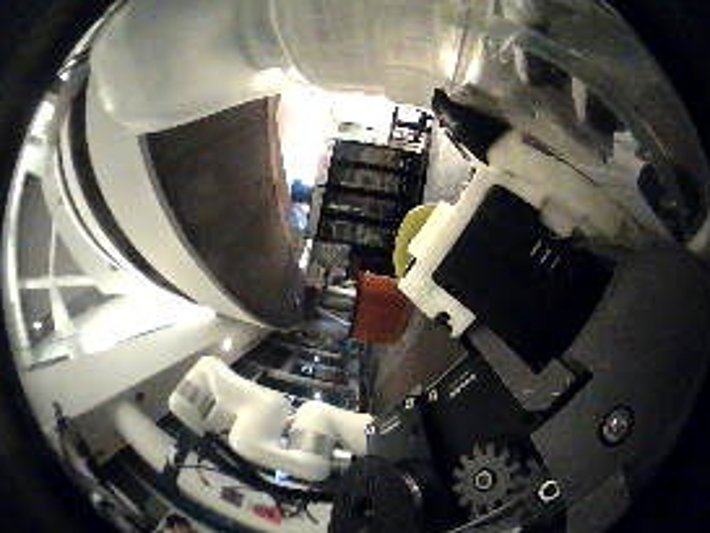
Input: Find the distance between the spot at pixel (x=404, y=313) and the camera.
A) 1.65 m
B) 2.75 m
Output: B)
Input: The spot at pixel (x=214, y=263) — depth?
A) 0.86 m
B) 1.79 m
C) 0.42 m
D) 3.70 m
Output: B)
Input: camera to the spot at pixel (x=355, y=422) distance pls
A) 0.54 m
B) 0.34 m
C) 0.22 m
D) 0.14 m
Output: B)
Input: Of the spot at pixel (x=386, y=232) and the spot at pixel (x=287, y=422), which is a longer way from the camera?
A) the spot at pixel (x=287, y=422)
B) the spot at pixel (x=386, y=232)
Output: B)
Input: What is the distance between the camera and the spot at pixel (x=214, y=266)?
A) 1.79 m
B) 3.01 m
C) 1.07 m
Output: A)
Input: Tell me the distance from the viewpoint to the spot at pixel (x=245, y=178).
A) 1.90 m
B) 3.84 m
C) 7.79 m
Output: A)
